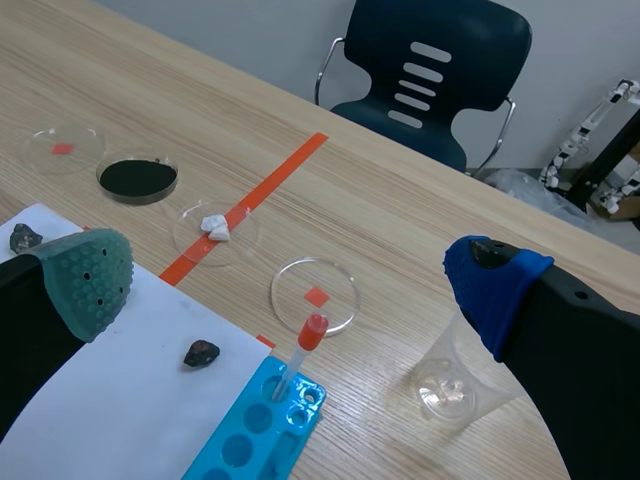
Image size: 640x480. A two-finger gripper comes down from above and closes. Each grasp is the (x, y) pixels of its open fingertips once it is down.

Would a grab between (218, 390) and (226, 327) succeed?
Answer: No

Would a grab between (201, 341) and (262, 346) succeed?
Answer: No

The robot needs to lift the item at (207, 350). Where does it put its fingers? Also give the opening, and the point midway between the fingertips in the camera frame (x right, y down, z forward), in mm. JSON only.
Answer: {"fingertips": [[198, 379], [209, 335]], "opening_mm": 40, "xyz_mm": [-105, 102, 334]}

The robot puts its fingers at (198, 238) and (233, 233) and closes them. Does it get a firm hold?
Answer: Yes

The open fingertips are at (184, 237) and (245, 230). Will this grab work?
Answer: Yes

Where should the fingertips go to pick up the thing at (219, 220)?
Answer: [[195, 228], [232, 228]]

